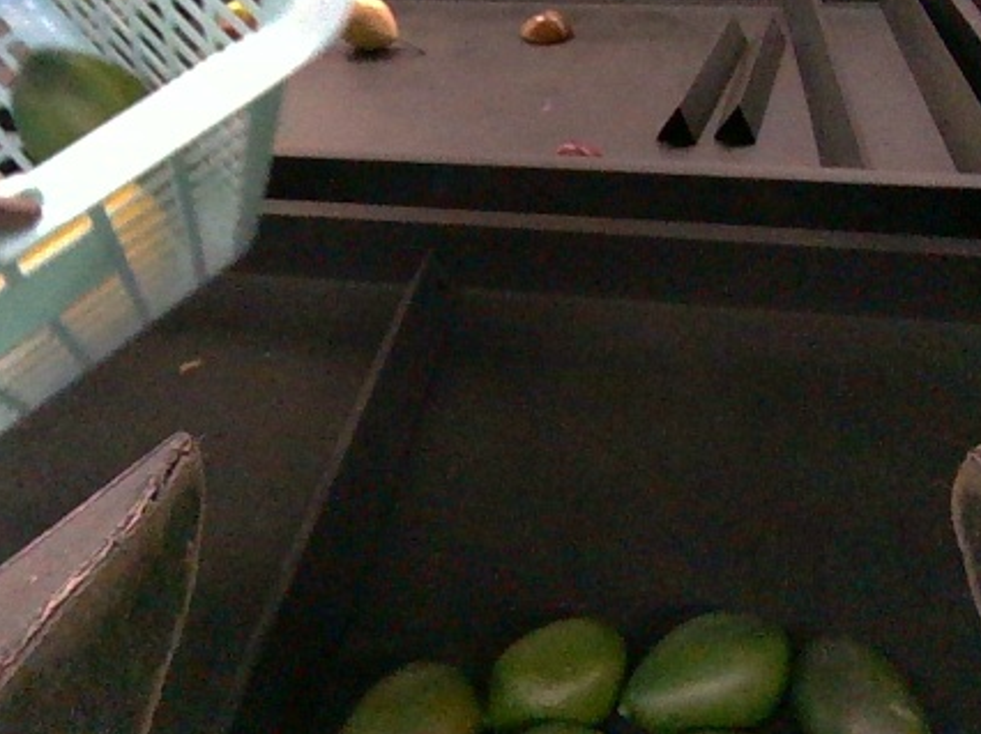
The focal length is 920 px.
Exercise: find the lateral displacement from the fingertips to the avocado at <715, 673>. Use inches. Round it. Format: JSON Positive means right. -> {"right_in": 4}
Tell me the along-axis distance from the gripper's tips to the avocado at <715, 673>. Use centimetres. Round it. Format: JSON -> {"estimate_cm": 23}
